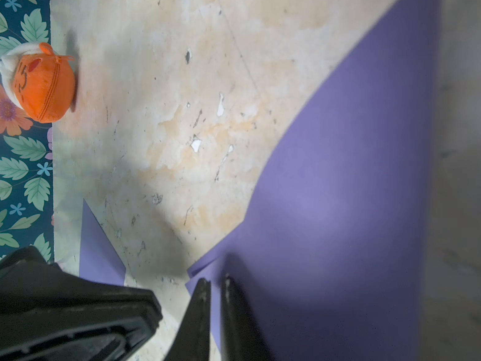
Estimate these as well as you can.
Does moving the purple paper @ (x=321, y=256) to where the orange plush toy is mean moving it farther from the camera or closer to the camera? Farther
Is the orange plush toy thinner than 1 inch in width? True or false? False
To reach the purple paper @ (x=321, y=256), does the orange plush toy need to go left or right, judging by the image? Right
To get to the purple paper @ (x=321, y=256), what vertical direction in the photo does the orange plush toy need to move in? Down
